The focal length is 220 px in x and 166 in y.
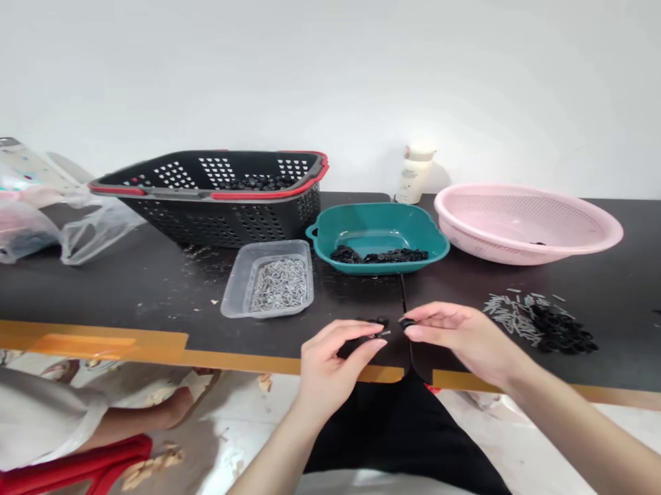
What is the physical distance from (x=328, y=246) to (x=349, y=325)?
22.7 cm

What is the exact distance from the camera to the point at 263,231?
0.402 metres

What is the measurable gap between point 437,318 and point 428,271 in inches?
9.27

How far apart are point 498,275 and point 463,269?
0.195ft

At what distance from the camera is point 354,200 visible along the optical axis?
2.104ft

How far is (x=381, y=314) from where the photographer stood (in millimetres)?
317

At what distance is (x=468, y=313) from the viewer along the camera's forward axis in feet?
0.746

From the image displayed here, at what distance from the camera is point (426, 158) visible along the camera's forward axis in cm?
47.3

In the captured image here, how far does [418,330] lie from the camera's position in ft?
0.712

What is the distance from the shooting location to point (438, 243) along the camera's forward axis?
0.355m

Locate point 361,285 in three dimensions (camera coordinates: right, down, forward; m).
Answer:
(0.055, 0.085, 0.370)

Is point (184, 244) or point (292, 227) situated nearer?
point (292, 227)

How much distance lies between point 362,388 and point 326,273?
1.240ft

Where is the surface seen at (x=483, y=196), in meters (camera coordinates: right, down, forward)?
(0.331, -0.145, 0.450)

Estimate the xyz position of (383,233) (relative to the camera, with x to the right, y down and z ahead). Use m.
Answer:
(0.113, -0.038, 0.453)

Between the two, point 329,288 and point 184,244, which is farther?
point 184,244

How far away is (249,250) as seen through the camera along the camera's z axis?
38.1 cm

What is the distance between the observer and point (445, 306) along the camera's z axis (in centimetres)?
23.5

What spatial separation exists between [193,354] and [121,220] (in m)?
0.459

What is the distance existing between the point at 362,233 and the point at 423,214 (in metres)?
0.130
